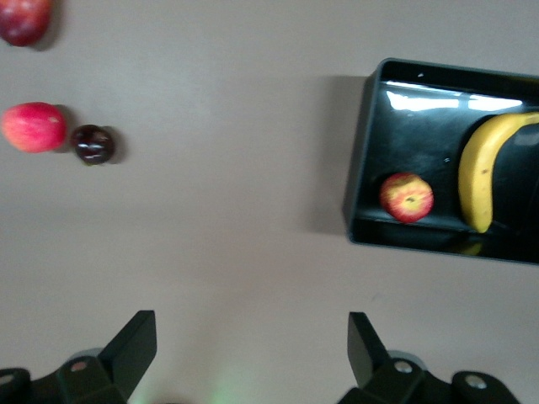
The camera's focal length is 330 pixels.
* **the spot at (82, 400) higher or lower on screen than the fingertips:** Lower
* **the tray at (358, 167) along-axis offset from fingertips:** 0.272 meters
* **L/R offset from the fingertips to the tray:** Right by 0.123 meters
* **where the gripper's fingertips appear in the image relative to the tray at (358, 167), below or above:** Below
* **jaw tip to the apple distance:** 0.366 meters
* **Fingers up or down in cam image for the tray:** Up
